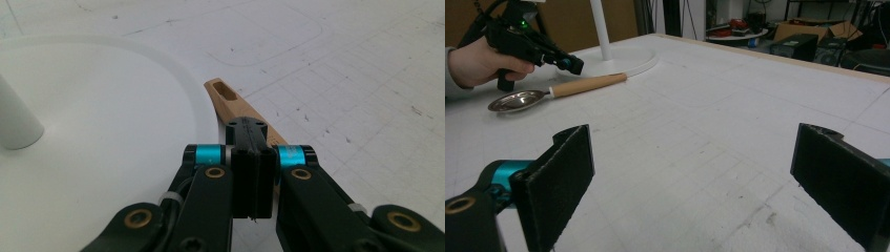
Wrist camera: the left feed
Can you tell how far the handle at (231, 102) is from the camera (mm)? approx. 144 mm
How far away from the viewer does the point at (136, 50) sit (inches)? approx. 7.0 in
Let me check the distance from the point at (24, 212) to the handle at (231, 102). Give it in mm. approx. 114 mm
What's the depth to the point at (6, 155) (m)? approx. 0.112 m
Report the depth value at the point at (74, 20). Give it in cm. approx. 21.8 cm
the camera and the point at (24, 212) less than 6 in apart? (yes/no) yes
